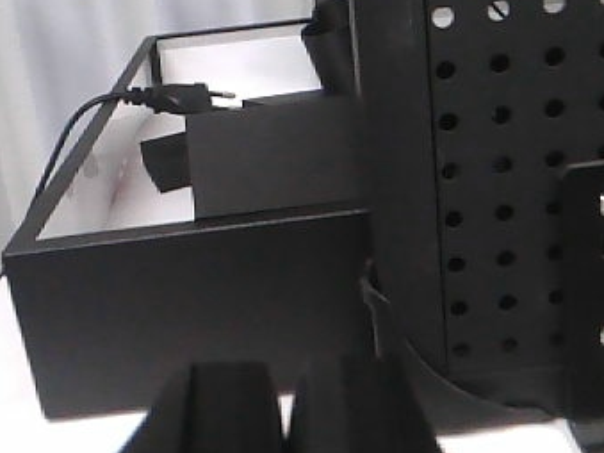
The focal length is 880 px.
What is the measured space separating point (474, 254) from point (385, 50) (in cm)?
7.3

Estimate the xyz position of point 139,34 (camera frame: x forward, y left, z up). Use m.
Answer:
(0.994, 0.185, 0.219)

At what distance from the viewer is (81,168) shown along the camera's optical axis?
16.55 inches

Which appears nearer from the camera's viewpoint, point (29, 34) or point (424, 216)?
point (424, 216)

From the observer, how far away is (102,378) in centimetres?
33.4

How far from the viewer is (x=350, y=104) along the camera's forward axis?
0.328 metres

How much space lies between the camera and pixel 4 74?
1.000 meters

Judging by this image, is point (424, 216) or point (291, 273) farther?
point (291, 273)

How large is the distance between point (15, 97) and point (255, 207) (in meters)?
0.768

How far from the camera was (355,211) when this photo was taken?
0.311 m

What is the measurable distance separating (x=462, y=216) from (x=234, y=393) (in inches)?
7.30

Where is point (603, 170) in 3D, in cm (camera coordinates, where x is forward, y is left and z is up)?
(26.9, -9.1, 1.7)

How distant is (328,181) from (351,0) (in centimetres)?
8.6

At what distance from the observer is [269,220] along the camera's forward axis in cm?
31.2

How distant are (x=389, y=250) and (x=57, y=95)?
2.685 ft

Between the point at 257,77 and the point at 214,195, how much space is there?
0.345 metres

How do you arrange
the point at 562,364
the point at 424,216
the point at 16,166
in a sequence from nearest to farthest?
the point at 424,216 < the point at 562,364 < the point at 16,166

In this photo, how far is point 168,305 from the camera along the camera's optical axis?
322 millimetres

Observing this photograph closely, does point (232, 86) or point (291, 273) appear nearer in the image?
point (291, 273)

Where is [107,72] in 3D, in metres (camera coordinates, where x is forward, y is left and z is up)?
(1.031, 0.230, 0.182)

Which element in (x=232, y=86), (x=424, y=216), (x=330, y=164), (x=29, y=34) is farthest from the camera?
(x=29, y=34)

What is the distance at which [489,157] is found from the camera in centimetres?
27.0

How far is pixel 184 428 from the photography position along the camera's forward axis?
3.66 inches
